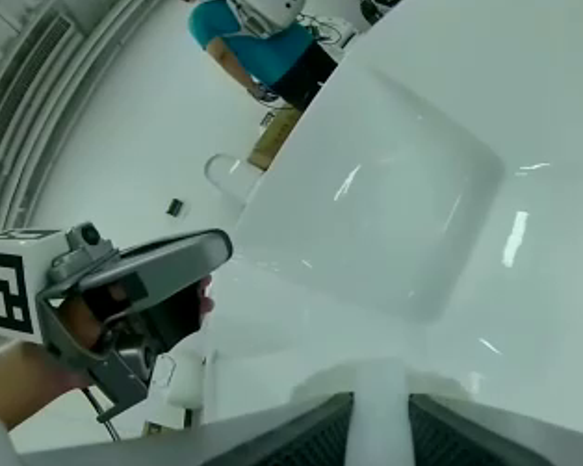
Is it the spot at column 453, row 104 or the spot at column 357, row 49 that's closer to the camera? the spot at column 453, row 104
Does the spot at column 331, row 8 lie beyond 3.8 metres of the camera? no
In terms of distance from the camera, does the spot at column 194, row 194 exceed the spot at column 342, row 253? yes
